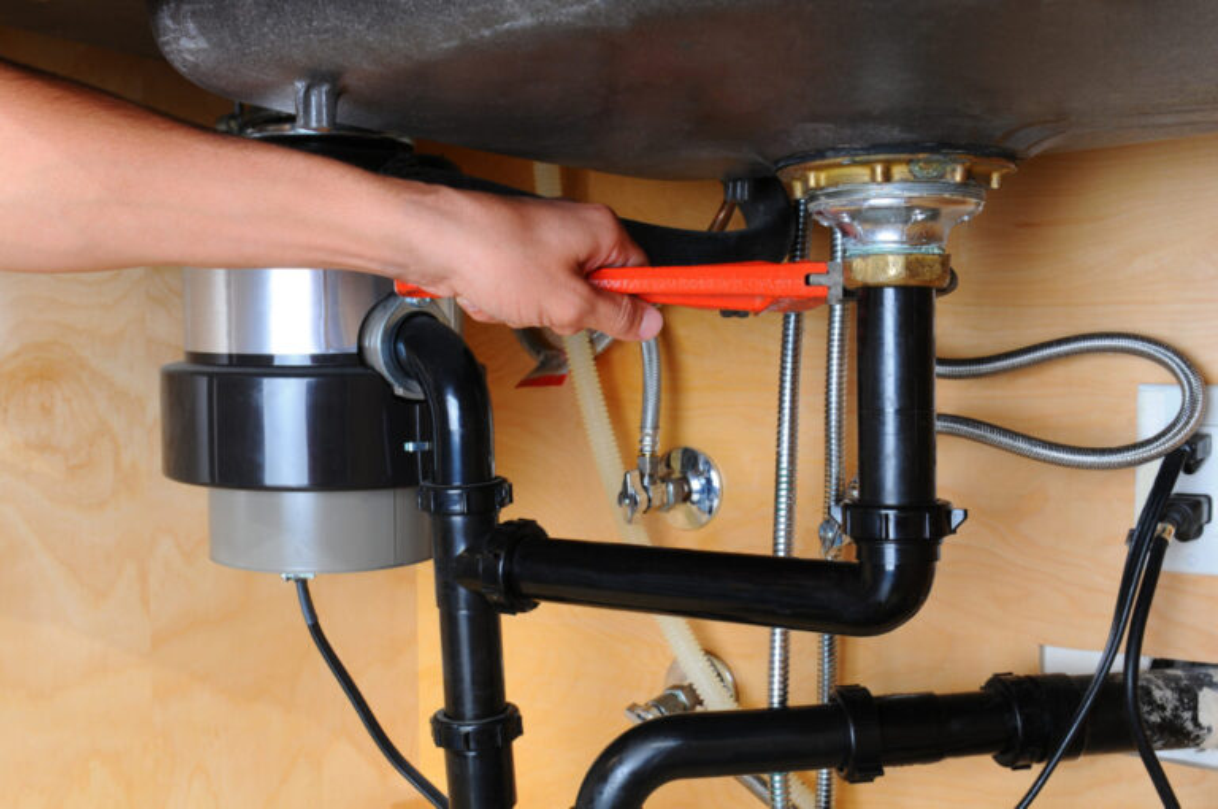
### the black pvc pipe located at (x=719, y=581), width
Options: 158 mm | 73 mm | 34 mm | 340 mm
34 mm

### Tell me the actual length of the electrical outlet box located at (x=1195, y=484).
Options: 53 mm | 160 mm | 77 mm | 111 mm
111 mm

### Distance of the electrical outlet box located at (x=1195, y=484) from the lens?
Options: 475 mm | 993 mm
993 mm

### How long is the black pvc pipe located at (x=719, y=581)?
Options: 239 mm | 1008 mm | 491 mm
239 mm

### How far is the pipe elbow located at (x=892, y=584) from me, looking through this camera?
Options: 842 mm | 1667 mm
842 mm

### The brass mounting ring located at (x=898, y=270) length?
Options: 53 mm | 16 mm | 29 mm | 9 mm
53 mm

